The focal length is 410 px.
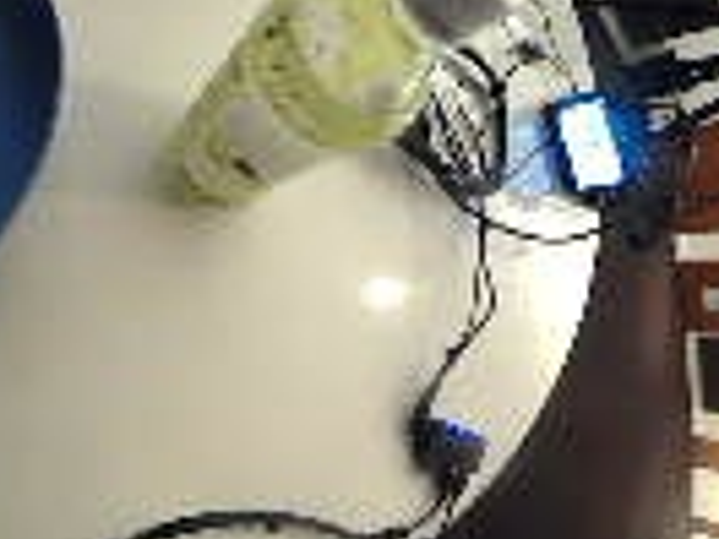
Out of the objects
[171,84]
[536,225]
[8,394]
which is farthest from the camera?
[536,225]

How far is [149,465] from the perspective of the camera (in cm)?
20.8

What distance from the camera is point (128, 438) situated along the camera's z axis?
0.668 feet

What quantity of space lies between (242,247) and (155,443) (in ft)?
0.429

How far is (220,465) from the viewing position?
23.2cm

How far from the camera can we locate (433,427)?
32.5cm

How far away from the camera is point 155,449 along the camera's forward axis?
0.211m

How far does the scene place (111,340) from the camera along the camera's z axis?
205 millimetres

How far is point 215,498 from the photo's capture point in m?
0.227

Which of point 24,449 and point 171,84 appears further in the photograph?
point 171,84

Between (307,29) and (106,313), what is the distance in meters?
0.180

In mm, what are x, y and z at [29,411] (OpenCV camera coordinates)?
(-176, 72, 174)

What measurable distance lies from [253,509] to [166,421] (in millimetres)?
85

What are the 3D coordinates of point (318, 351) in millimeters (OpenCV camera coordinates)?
(-29, 57, 282)

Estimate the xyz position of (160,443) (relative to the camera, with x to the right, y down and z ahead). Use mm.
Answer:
(-117, 100, 214)

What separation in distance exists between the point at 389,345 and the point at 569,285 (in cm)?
32.8

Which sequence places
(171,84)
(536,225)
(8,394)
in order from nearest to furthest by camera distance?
(8,394)
(171,84)
(536,225)

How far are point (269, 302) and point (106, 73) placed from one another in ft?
0.582

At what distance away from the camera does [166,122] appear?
233mm

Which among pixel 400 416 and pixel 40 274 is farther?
pixel 400 416

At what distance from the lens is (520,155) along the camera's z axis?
0.449 meters

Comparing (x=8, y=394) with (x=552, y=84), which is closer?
(x=8, y=394)

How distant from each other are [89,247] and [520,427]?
0.441 m
